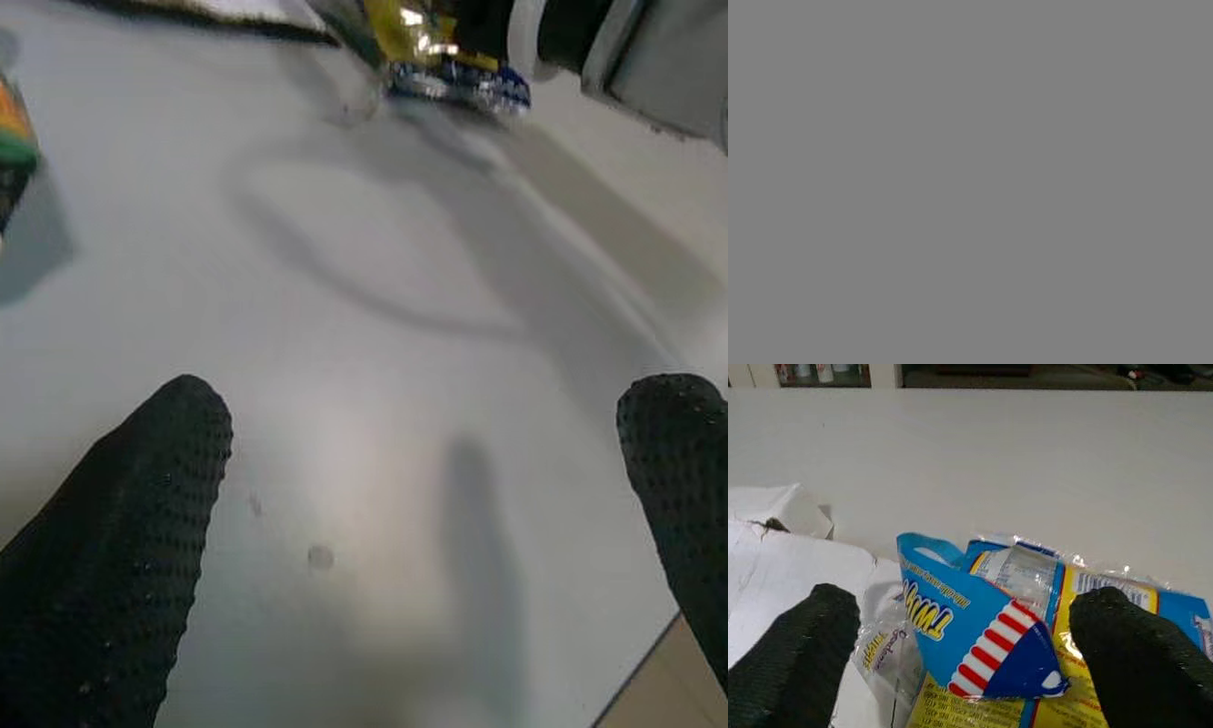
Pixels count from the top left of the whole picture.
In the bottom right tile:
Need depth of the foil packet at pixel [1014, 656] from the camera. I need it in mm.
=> 116 millimetres from the camera.
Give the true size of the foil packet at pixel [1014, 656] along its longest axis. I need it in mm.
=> Roughly 69 millimetres.
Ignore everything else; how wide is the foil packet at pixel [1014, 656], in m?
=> 0.037 metres wide.
